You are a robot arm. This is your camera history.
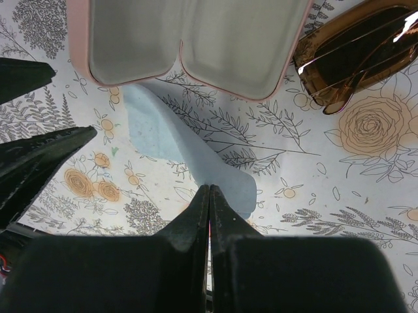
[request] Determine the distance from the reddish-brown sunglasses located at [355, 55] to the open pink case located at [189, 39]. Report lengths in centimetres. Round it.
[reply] 10
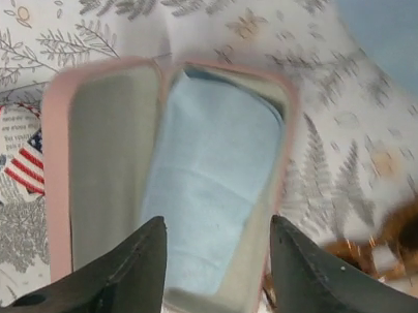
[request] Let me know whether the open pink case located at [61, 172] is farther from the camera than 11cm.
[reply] yes
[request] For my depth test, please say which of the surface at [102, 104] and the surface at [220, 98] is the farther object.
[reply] surface at [220, 98]
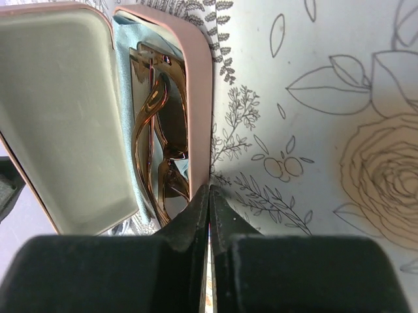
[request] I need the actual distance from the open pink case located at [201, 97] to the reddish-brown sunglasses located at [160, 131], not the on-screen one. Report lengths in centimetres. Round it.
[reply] 5
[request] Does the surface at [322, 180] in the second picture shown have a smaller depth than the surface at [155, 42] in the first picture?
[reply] no
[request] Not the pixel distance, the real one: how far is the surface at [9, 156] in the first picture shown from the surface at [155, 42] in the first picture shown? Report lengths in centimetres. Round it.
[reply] 10
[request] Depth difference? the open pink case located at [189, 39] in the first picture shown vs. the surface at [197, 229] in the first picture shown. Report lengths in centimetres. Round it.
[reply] 9
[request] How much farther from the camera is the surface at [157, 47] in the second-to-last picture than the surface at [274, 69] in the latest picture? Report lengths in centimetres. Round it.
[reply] 13
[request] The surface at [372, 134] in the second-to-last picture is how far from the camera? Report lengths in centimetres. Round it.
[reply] 20
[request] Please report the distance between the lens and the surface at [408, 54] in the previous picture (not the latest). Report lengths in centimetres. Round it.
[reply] 17
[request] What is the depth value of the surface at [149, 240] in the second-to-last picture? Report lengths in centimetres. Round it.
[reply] 12
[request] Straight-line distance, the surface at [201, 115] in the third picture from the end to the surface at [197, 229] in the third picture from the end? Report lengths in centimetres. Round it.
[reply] 13
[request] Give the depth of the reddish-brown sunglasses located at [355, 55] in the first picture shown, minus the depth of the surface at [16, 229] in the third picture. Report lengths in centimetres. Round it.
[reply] -52
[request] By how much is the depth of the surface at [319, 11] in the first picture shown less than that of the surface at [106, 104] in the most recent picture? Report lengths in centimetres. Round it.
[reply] 3
